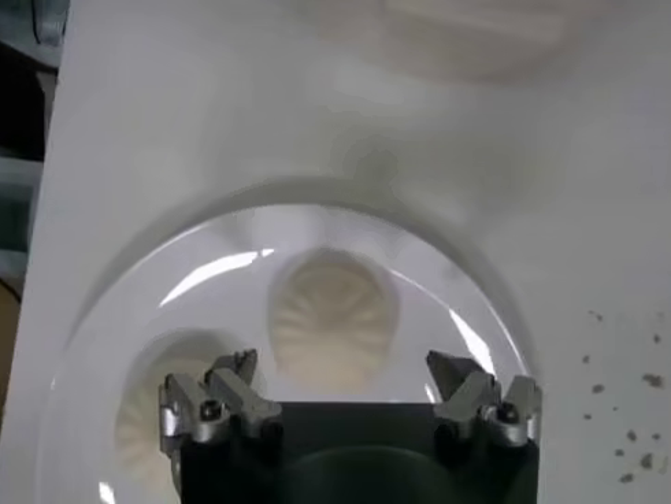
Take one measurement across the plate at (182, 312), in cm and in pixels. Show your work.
Actual span ≈ 27.1 cm
Edge pixels: (45, 412), (457, 267)
Span in the image = √((457 − 45)² + (412 − 267)²) = 437 px
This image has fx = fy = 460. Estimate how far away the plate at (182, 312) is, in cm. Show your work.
Depth = focal length × actual span ÷ span in the image = 460 × 27.1 ÷ 437 = 28.5 cm
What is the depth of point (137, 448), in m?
0.251
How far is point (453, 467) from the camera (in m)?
0.130
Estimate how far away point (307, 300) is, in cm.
29.9
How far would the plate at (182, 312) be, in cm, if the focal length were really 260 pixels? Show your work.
Depth = focal length × actual span ÷ span in the image = 260 × 27.1 ÷ 437 = 16.1 cm
